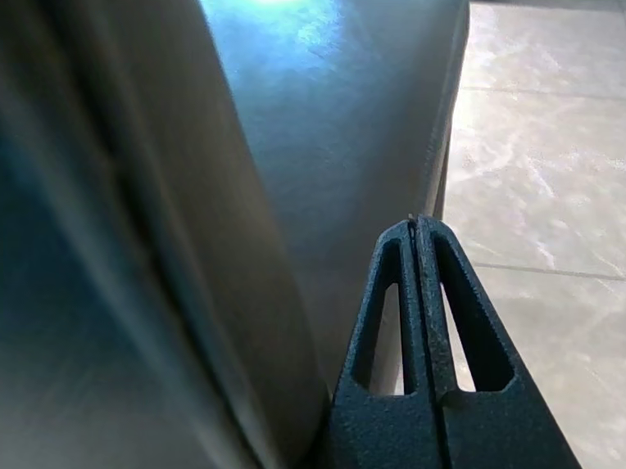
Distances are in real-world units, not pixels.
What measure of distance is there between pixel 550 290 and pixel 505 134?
477 millimetres

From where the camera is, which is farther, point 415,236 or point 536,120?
point 536,120

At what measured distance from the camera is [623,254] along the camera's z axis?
0.931m

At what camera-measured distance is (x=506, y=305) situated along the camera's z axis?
2.870 ft

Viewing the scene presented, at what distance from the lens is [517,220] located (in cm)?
101.9

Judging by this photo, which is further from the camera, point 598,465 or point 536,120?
point 536,120

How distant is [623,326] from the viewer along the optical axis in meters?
0.823

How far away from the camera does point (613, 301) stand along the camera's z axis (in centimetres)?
86.0

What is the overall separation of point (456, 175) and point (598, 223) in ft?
1.012

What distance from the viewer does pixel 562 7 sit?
1664mm

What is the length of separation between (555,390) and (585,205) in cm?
45.1

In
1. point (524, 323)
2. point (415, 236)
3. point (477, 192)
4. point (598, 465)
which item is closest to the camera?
point (415, 236)

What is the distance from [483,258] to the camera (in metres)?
0.955

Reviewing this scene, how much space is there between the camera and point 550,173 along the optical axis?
3.639ft

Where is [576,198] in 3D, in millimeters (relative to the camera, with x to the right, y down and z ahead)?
(557, -77, 1048)

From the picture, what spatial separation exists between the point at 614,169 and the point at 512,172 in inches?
9.16

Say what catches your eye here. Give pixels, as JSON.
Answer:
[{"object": "seat", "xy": [337, 81]}]

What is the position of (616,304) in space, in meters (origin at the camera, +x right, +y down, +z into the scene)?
(0.532, 0.122, 0.854)
